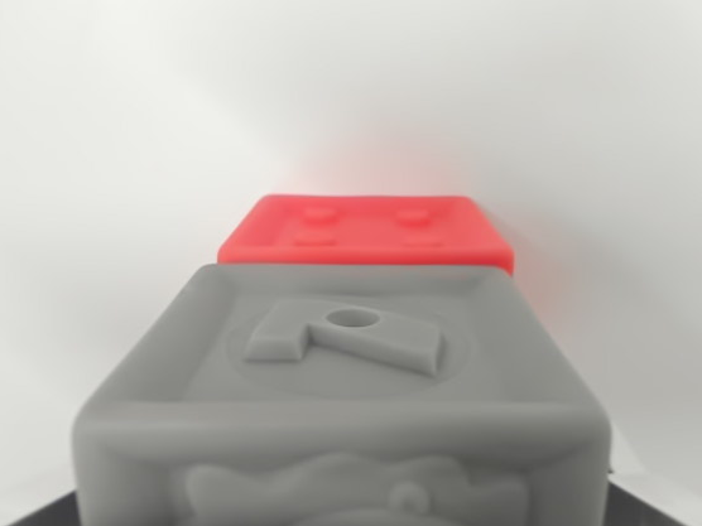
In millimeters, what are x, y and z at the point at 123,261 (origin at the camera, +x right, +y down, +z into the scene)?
(-60, 0, 171)

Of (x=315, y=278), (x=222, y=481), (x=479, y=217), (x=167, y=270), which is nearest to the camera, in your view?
(x=222, y=481)

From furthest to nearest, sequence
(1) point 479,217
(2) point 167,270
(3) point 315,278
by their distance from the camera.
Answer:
(2) point 167,270 → (1) point 479,217 → (3) point 315,278

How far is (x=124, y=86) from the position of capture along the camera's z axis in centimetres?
15.9

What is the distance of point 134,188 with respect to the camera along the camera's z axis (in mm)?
166

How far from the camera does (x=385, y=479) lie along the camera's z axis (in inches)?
2.71

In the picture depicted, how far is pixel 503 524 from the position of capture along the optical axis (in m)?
0.072

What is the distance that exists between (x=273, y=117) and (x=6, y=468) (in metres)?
0.128

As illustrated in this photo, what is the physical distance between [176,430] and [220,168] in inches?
4.14

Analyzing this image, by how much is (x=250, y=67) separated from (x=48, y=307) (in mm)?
84

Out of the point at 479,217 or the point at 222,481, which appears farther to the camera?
the point at 479,217

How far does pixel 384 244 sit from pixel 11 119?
0.104 meters

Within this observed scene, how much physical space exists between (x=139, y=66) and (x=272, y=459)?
0.395ft

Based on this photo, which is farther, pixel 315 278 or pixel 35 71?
pixel 35 71

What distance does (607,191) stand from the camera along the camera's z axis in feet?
0.532

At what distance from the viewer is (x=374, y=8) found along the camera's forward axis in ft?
0.500

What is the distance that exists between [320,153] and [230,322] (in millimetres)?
76

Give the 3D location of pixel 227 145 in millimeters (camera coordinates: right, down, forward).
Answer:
(-31, -30, 162)

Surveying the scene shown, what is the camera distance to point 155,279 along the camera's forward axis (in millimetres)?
172

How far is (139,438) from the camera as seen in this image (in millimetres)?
68

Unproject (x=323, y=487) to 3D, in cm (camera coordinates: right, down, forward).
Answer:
(-0.3, 2.4, 6.9)

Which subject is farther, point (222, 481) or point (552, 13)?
point (552, 13)

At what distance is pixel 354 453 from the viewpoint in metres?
0.068
